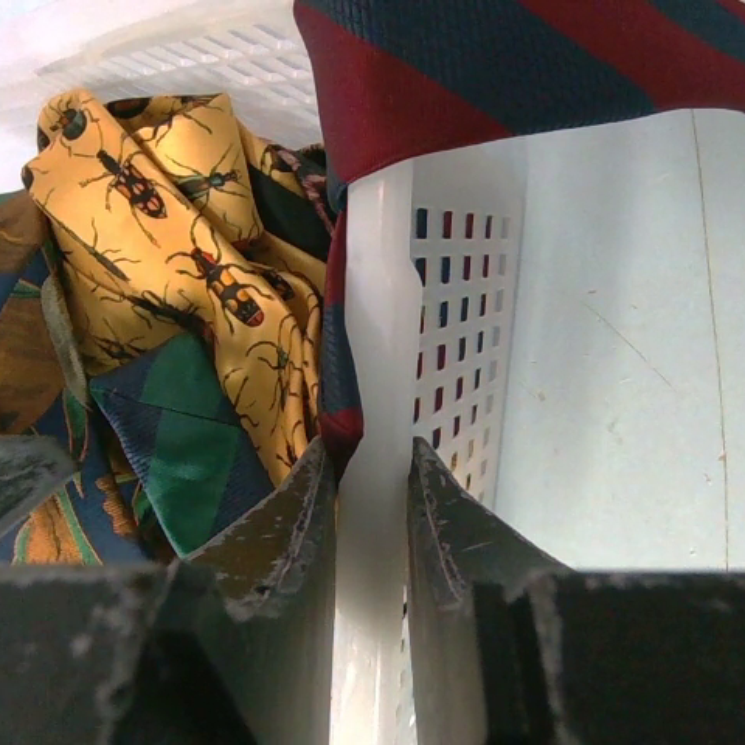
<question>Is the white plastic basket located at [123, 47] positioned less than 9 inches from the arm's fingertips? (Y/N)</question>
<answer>Y</answer>
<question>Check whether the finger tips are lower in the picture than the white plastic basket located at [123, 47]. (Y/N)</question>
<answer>Y</answer>
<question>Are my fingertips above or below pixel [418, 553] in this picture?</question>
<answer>above</answer>
